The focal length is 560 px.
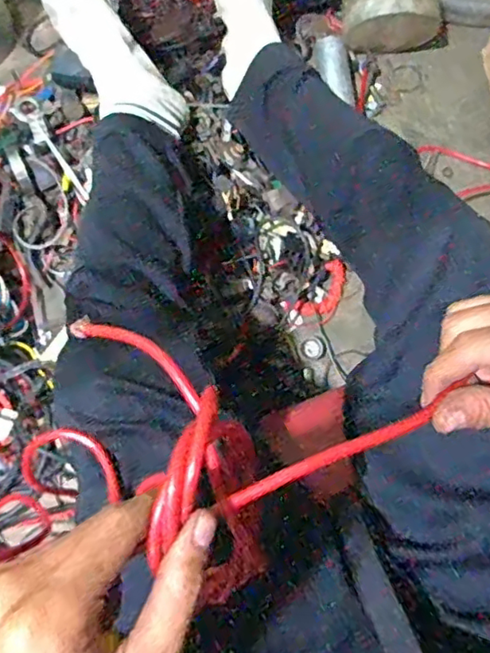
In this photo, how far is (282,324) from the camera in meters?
0.731

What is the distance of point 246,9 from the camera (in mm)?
683

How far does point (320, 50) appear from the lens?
767mm

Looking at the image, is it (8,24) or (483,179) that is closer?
(483,179)

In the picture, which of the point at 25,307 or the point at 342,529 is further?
the point at 25,307

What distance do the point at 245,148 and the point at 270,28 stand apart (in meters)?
0.161

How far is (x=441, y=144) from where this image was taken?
2.552 ft

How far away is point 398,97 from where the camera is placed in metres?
0.796

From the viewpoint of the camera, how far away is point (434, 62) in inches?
31.38

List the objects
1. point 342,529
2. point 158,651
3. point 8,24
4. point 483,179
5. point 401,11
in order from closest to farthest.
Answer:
point 158,651 → point 342,529 → point 401,11 → point 483,179 → point 8,24

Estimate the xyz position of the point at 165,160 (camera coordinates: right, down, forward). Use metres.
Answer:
(-0.095, -0.202, 0.658)

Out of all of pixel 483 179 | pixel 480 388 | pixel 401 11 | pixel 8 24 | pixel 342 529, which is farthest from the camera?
pixel 8 24

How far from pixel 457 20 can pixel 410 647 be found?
32.39 inches

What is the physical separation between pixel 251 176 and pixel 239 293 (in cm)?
17.0

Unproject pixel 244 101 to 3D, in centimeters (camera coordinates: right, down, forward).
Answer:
(0.0, -30.0, 71.0)

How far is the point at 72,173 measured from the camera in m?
0.740

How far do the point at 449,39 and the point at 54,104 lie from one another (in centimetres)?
60.6

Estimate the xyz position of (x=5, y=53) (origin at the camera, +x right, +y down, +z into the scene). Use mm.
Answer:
(-376, -430, 845)

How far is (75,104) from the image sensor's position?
0.776 metres

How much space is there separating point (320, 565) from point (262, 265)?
0.378 meters

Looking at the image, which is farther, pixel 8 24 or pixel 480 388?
pixel 8 24

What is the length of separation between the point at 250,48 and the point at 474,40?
0.361m

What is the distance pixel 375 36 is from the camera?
0.736 metres
